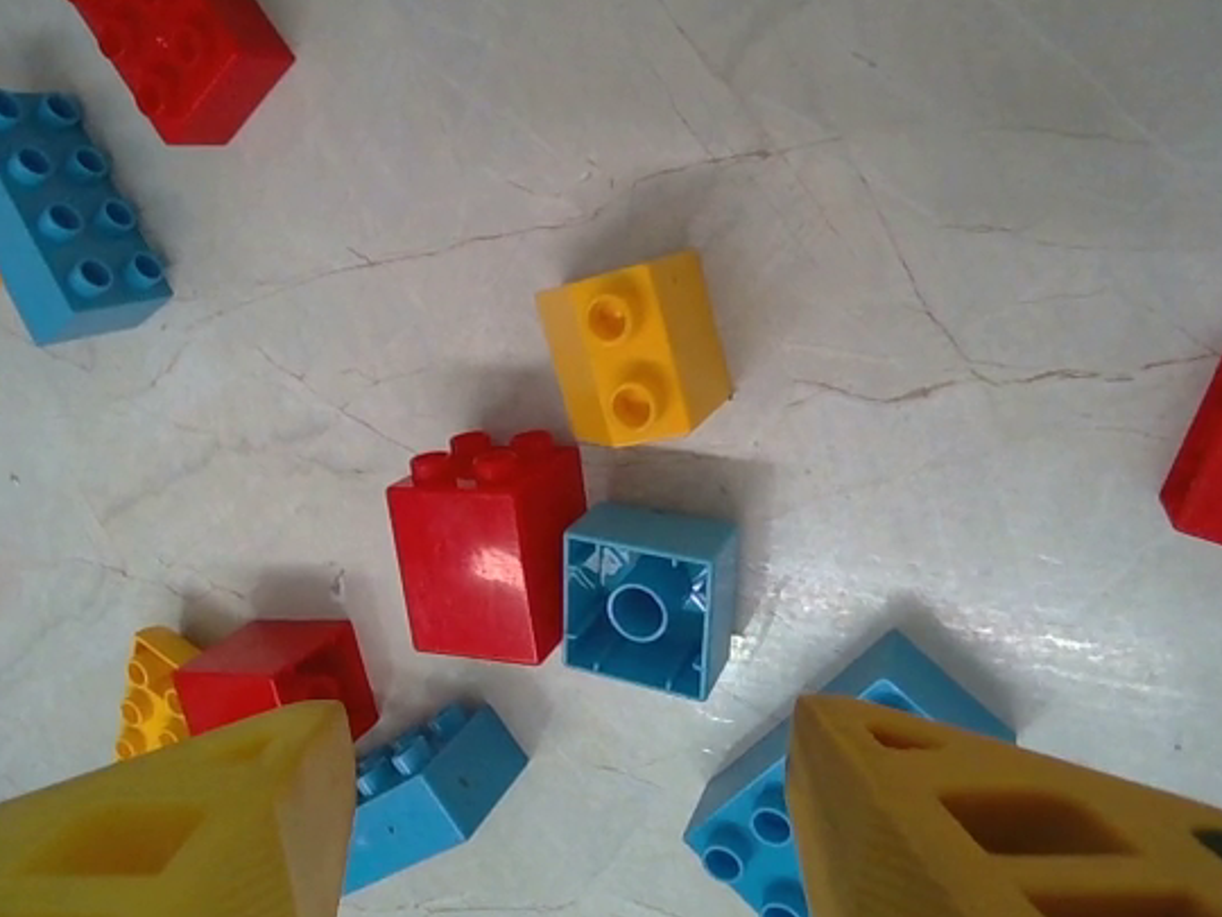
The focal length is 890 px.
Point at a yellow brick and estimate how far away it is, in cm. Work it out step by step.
Position in the image: (641, 370)
Edge pixels: (615, 272), (662, 438)
Apparent size = √((662 - 615)² + (438 - 272)²) = 173 px
Physical size ≈ 3.1 cm
Depth = focal length · physical size / apparent size = 890 · 3.1 / 173 = 15.9 cm
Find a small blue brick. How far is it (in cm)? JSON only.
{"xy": [28, 177], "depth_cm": 22.0}
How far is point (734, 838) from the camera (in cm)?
18.7
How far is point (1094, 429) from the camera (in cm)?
15.5
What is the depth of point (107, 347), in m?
0.263
